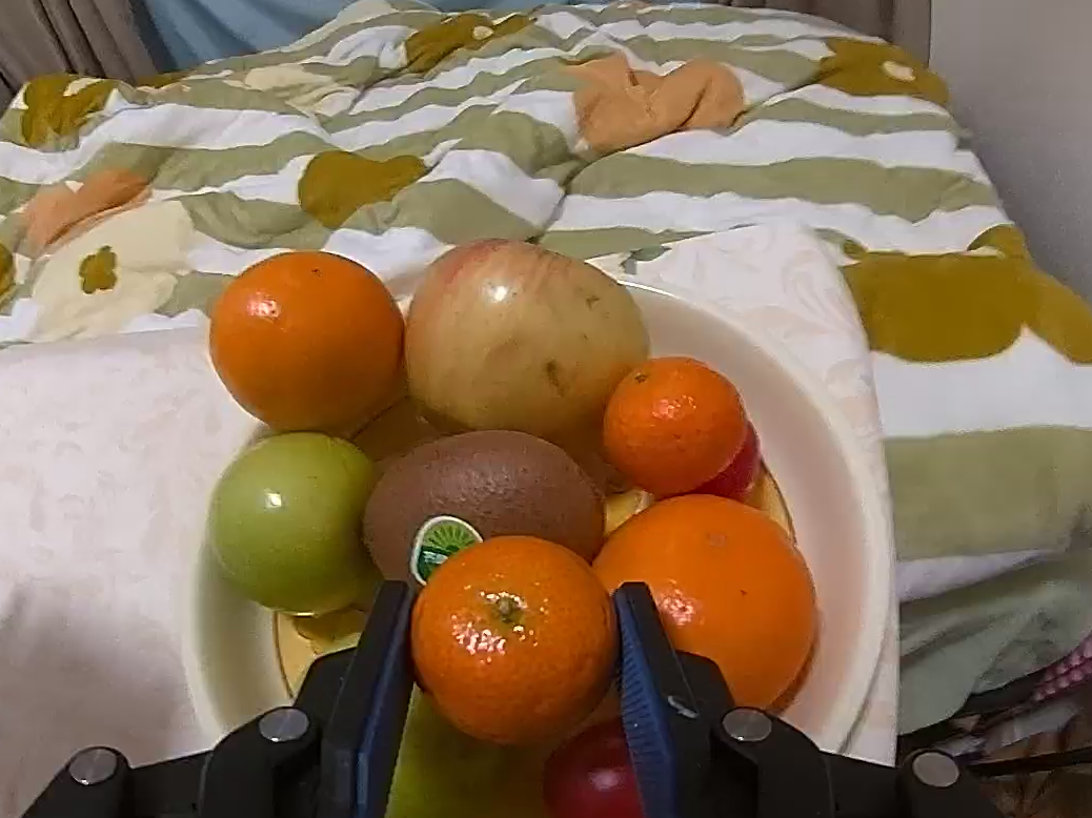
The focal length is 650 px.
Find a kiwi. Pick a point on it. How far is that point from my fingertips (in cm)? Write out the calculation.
Where the fingertips would meet: at (515, 619), depth ≈ 12.9 cm
Kiwi: at (483, 502), depth ≈ 14.4 cm
Forward = object depth - fingertip depth = 14.4 - 12.9 = 1.5 cm
Right of the fingertips ≈ -0.7 cm
Down from the fingertips ≈ -2.3 cm
Total distance = √(forward² + right² + down²) = √(1.5² + (-0.7)² + (-2.3)²) = 2.8 cm
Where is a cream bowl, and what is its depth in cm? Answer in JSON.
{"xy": [846, 459], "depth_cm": 16.0}
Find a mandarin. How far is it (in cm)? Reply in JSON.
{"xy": [514, 638], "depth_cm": 10.0}
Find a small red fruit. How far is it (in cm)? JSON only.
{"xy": [599, 785], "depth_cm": 12.8}
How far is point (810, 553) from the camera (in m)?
0.167
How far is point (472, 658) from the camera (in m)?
0.099
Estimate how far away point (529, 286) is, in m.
0.162
